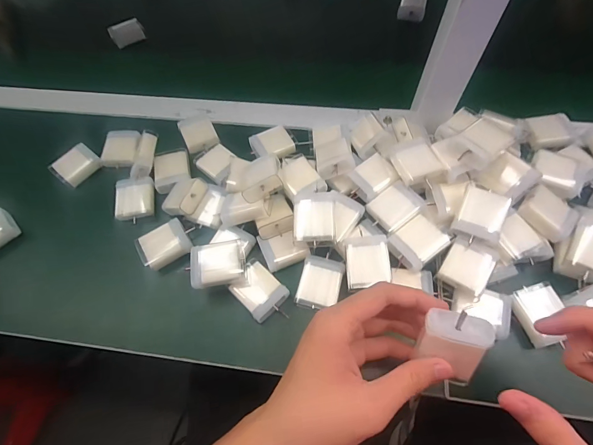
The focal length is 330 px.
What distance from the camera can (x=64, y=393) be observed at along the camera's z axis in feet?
3.21

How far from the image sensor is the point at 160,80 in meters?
0.85

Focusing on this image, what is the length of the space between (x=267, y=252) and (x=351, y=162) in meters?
0.13

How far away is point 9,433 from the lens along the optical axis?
0.84 m

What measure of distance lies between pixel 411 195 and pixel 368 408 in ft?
0.69

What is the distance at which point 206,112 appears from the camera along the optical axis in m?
0.46

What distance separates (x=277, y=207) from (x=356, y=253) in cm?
10.3

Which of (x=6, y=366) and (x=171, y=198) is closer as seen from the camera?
(x=171, y=198)

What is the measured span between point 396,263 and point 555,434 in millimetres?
169

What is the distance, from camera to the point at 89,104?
0.48 m

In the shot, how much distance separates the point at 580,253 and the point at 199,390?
1.617 ft

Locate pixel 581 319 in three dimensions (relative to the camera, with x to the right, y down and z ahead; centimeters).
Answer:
(15.9, 5.4, 18.5)

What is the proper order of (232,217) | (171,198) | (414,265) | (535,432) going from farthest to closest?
(171,198) → (232,217) → (414,265) → (535,432)

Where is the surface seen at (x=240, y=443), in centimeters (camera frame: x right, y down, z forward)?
(-3.6, 14.3, 21.6)

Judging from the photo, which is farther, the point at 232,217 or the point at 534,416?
the point at 232,217

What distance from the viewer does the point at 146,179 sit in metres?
0.40

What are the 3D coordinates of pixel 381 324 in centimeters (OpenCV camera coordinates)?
(6.8, 8.1, 26.5)

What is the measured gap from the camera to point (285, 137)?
1.365 feet

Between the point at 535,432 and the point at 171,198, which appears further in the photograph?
the point at 171,198

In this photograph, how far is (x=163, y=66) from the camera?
33.14 inches

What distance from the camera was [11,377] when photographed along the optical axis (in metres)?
0.83

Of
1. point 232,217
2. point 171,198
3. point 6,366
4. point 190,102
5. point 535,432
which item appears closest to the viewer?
point 535,432

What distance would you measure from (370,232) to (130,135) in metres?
0.32
